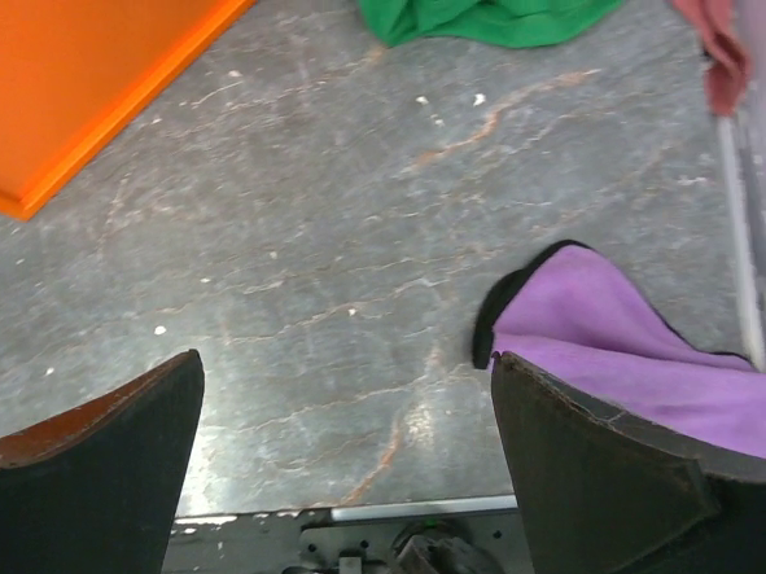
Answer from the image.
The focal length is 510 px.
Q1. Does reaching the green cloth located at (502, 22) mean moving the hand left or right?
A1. right

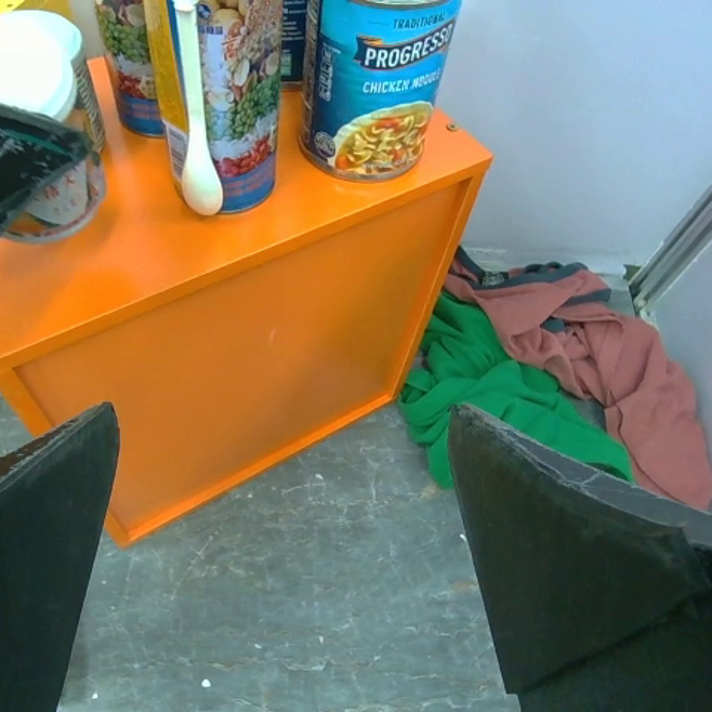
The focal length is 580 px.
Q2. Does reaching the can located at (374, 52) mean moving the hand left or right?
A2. right

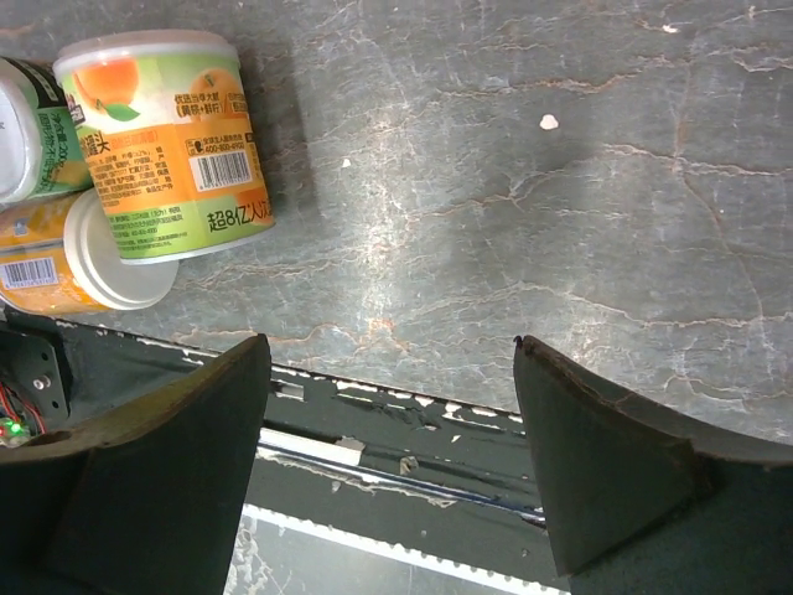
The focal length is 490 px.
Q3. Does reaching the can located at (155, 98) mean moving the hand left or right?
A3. left

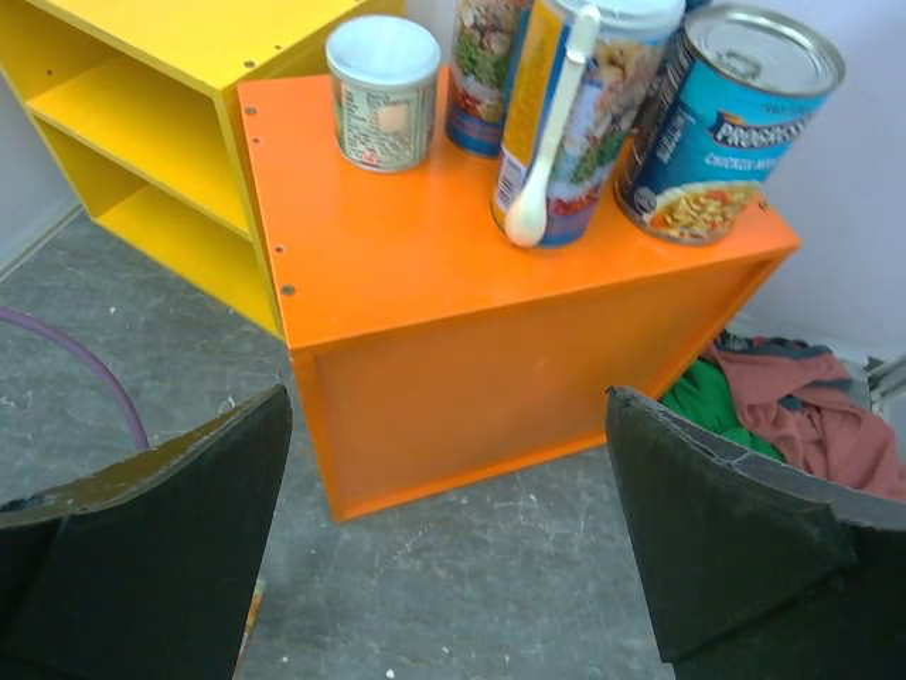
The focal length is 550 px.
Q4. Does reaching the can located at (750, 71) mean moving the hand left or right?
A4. right

